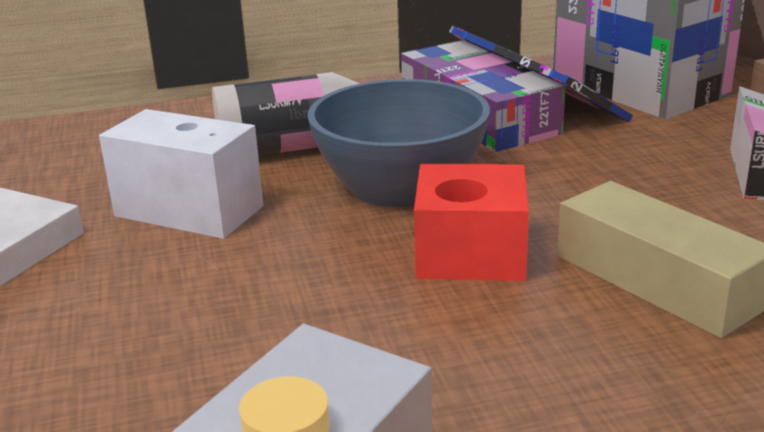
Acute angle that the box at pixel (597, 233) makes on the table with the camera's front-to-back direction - 37 deg
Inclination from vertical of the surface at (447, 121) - 24 deg
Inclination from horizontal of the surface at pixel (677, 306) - 90 deg
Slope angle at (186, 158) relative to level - 90 deg
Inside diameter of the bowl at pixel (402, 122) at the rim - 11 cm
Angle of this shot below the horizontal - 28 deg
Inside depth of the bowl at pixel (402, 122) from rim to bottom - 5 cm
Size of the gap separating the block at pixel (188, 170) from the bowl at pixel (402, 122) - 4 cm
